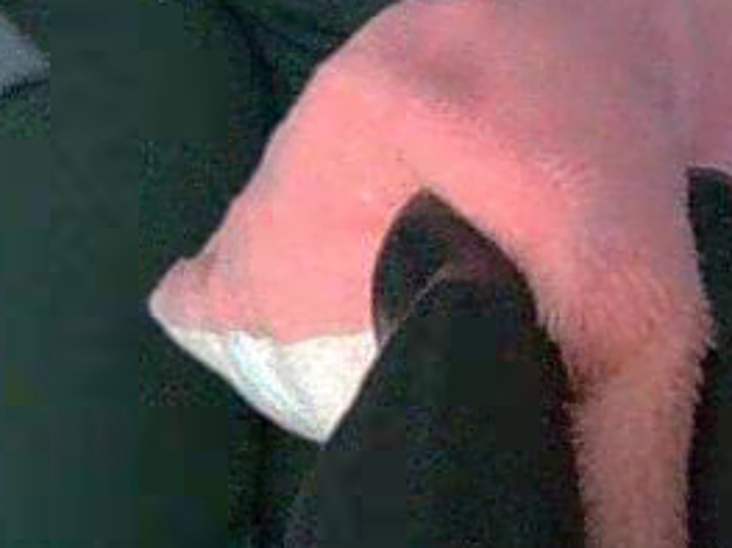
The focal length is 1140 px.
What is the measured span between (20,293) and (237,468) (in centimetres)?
10.7

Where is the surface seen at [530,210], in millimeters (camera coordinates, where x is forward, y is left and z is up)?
(79, -11, 4)

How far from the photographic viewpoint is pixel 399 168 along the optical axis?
0.10 metres

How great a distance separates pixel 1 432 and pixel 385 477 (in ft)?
1.14

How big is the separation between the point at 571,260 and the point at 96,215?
17.00 inches

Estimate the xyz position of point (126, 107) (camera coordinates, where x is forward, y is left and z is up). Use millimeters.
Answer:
(549, 112, 80)

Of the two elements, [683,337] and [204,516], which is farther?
[204,516]

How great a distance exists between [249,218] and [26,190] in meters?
0.36

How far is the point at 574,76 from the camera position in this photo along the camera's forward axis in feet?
0.31

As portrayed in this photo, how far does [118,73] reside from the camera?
56.6cm

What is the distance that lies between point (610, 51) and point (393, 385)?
0.160ft

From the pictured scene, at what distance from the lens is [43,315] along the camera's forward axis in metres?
0.43

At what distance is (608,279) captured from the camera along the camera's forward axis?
0.231ft

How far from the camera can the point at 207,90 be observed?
594 mm

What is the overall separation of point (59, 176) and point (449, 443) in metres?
0.46

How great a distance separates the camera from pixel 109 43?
0.58 metres

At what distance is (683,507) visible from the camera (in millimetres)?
63

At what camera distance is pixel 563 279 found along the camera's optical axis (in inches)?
2.84

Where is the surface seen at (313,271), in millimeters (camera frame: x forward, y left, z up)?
(126, 6, 0)
